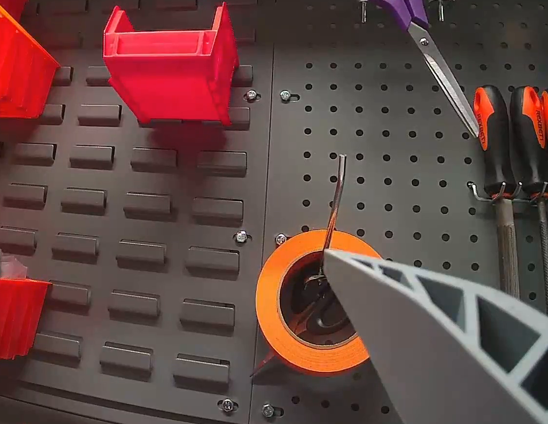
- sensor-to-pixel (254, 382) distance: 44.5 centimeters
- depth at pixel (113, 132): 50.0 centimeters
- pixel (266, 417) → pixel (411, 219) length: 22.1 centimeters
- camera depth of pixel (266, 417): 43.9 centimeters
- pixel (279, 263) distance from viewpoint: 42.4 centimeters
- depth to pixel (377, 180): 47.9 centimeters
